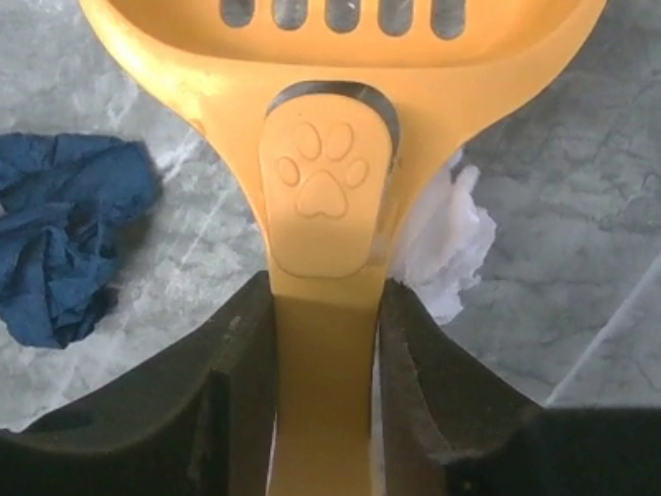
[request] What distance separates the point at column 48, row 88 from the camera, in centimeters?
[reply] 16.9cm
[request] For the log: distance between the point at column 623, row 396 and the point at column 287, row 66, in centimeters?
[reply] 11.7cm
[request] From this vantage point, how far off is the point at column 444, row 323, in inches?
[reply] 6.9in
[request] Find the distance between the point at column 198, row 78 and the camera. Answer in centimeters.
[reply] 12.6cm
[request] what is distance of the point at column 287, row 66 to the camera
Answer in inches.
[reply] 4.9in
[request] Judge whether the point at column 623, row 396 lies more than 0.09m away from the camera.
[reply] yes
